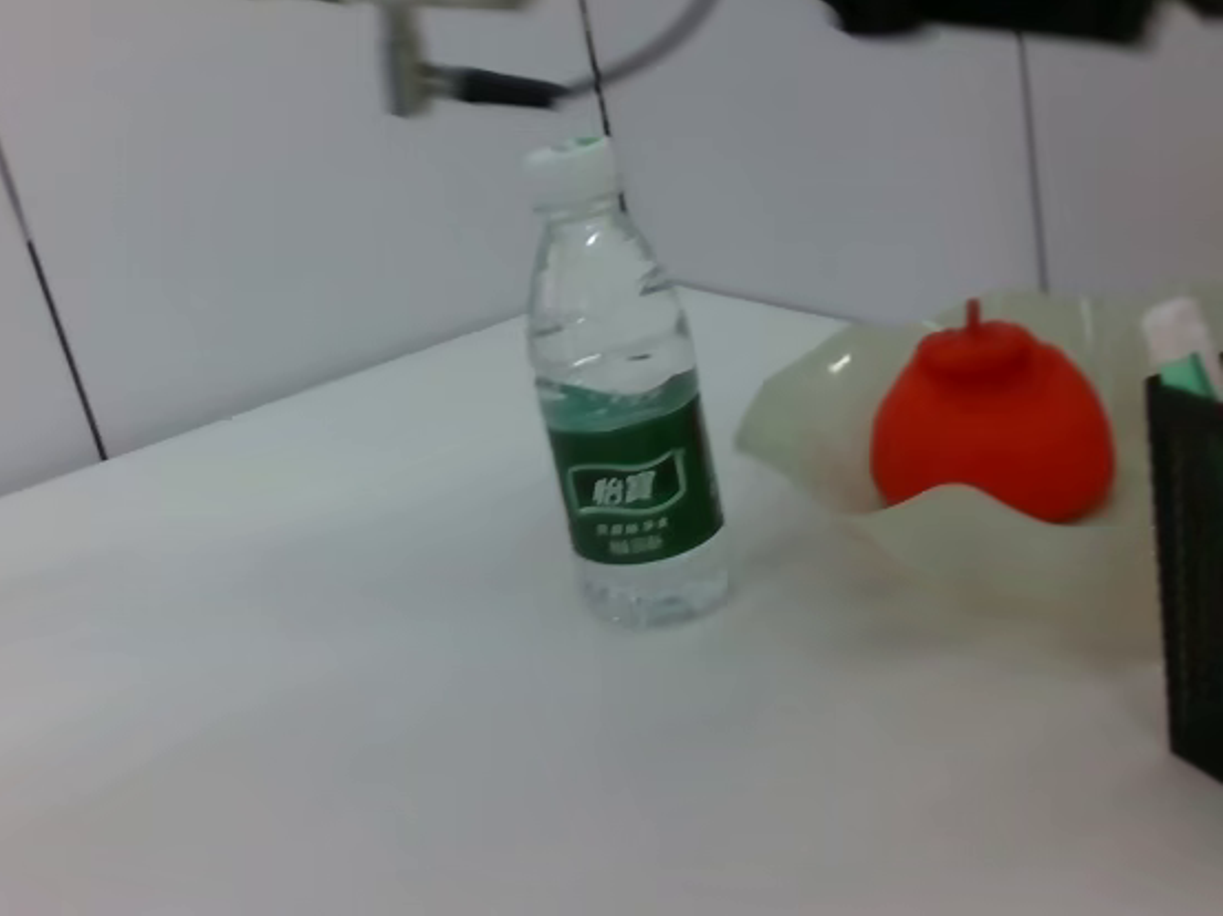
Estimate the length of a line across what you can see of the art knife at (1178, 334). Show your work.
True size ≈ 2.5 cm
Edges: (1170, 298), (1191, 391)
Size in the image = sqrt((1191 - 1170)^2 + (391 - 298)^2) = 95 px
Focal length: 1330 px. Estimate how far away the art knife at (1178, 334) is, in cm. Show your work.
Distance from the camera = focal length * true size / size in the image = 1330 * 2.5 / 95 = 35.0 cm
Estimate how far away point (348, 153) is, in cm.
90.8
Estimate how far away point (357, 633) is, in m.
0.553
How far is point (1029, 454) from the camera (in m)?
0.485
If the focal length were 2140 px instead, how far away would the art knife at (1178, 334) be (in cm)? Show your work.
Distance from the camera = focal length * true size / size in the image = 2140 * 2.5 / 95 = 56.3 cm
